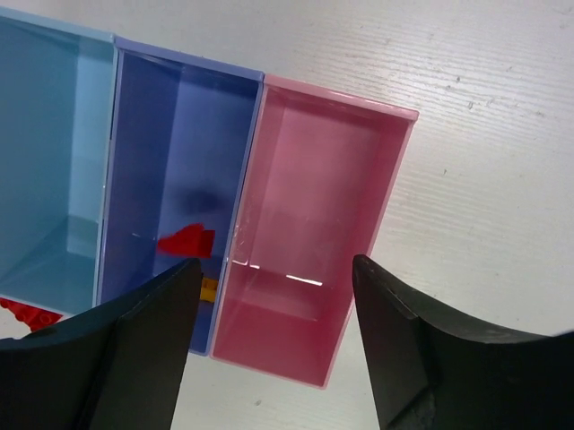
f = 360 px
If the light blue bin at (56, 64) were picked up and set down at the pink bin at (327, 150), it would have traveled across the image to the right.
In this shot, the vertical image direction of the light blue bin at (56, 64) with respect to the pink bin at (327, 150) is up.
